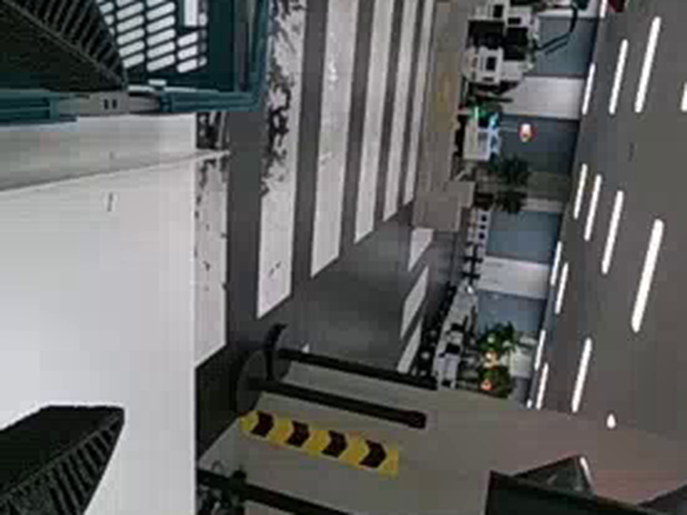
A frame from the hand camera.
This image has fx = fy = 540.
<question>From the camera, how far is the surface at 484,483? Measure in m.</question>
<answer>2.41 metres.</answer>
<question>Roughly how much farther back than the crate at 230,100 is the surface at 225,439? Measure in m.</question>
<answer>2.20 metres.</answer>
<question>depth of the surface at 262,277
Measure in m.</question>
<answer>2.68 metres.</answer>
